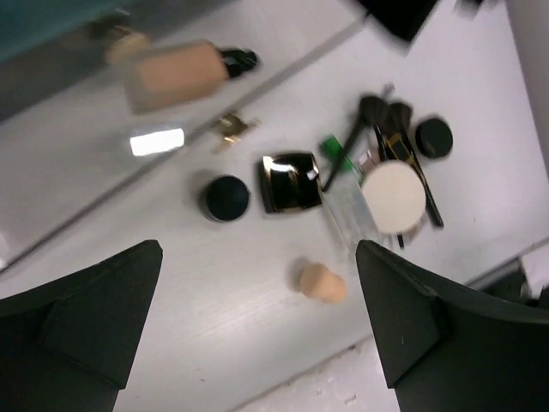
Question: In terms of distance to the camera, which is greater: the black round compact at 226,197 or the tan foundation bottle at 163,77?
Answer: The black round compact, I'd say.

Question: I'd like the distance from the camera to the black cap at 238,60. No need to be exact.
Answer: 10 in or so.

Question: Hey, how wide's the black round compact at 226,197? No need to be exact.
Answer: I'd say 2 in.

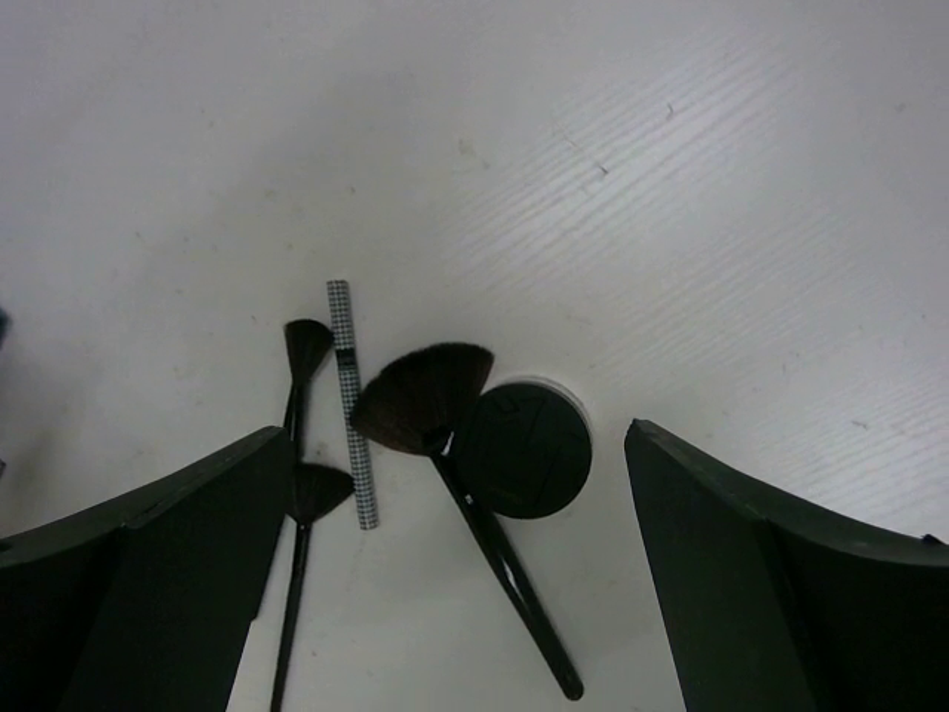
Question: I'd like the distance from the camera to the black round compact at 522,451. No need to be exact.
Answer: 10 in or so.

